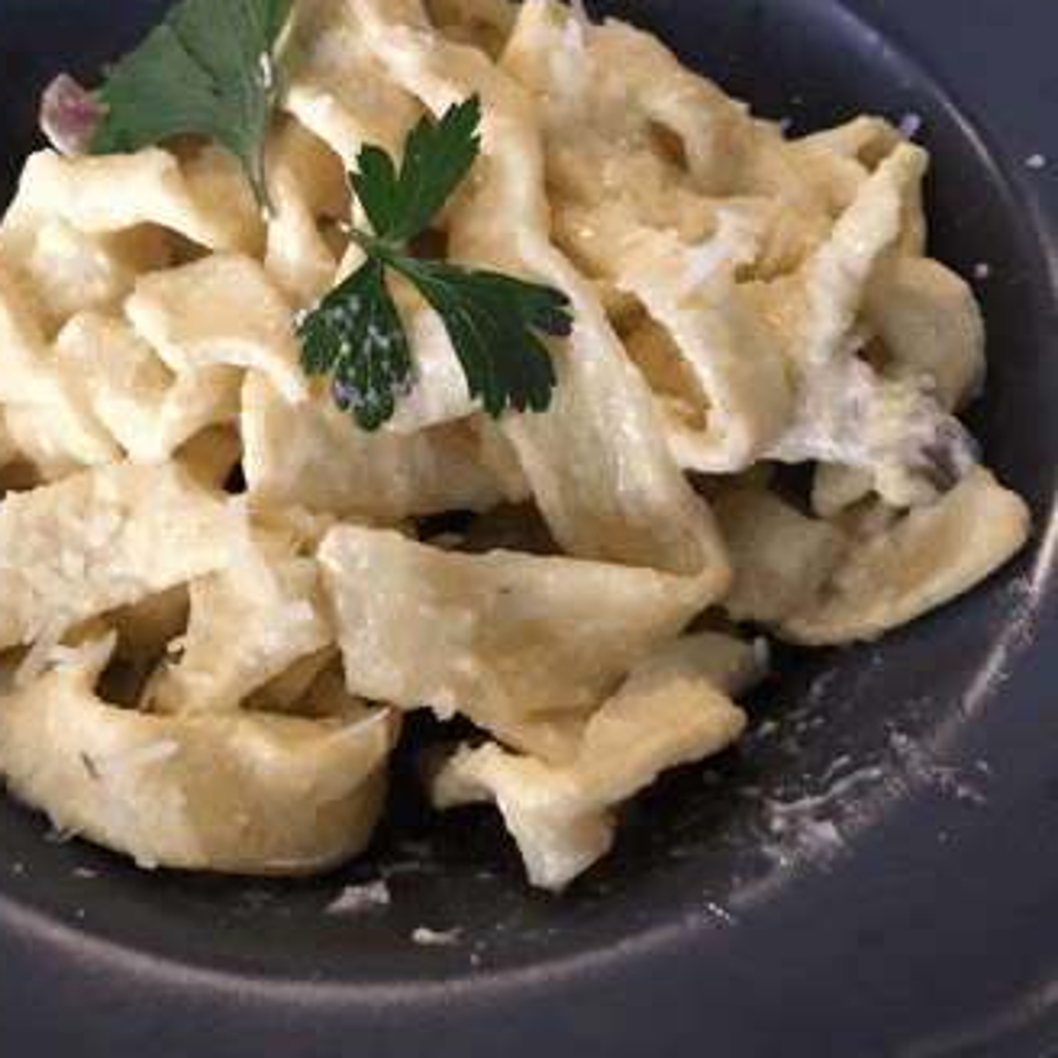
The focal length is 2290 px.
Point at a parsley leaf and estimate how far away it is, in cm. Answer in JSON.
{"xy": [446, 288], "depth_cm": 36.2}
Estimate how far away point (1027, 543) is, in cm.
37.2
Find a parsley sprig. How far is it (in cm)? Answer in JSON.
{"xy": [214, 49], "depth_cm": 38.8}
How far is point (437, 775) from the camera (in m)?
0.38
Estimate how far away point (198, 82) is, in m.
0.39
